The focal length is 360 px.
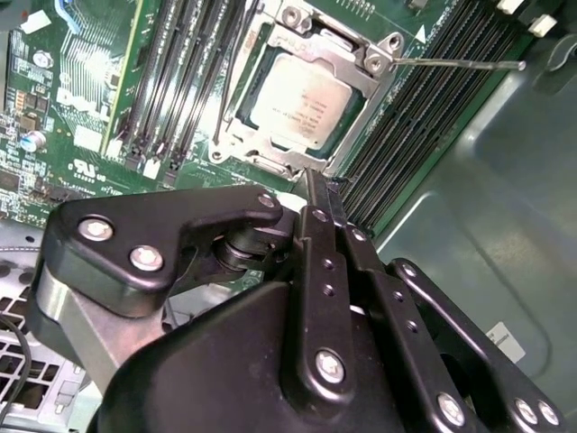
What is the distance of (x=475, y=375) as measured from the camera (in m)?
0.092

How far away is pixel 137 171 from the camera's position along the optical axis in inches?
8.10

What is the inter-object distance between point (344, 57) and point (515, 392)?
14.8cm

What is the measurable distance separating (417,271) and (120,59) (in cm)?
16.5

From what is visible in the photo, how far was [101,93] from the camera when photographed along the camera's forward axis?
7.08 inches

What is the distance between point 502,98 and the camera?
0.620ft

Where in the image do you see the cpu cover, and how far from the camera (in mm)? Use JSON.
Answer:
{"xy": [378, 61], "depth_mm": 175}

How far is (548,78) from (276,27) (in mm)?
132

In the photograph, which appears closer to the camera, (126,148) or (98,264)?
(98,264)

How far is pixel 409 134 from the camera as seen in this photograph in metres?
0.200

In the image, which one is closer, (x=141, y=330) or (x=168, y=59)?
(x=141, y=330)

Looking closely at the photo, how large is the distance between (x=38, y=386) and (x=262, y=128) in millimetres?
204

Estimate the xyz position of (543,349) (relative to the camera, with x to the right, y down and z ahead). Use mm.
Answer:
(91, 48, 126)

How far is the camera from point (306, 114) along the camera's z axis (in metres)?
0.183

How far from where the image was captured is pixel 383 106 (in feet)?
0.627

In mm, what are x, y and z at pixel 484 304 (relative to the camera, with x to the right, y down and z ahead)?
(86, 39, 153)

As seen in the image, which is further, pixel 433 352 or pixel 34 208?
pixel 34 208

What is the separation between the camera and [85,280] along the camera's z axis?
6.7 cm
